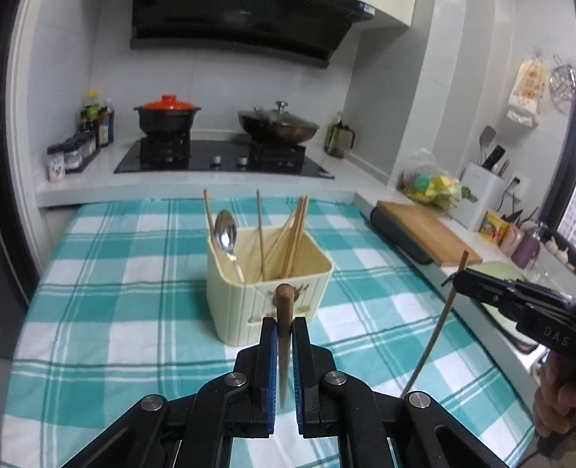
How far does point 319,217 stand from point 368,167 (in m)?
0.506

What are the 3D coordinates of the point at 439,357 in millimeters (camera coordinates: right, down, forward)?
(281, 219, 403)

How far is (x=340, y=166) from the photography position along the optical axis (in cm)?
114.6

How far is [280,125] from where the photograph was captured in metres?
0.855

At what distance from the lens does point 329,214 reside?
809 mm

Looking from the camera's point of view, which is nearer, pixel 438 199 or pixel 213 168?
pixel 213 168

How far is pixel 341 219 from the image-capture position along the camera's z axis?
800 millimetres

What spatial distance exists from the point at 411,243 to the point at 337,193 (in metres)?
0.313

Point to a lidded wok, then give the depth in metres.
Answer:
[279, 125], 0.859 metres

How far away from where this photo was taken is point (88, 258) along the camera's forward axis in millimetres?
438

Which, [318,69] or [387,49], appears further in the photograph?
[318,69]

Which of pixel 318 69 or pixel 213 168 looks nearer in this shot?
pixel 213 168

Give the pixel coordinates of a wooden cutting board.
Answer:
[425, 231]

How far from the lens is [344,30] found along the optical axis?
891 mm

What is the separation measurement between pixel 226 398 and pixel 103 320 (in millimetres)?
384

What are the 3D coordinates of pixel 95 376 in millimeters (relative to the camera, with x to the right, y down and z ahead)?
(-255, 182, 253)

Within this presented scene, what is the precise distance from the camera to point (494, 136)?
0.821 meters

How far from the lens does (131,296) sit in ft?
1.283

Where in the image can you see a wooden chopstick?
(284, 317)

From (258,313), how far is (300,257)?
12.6 cm
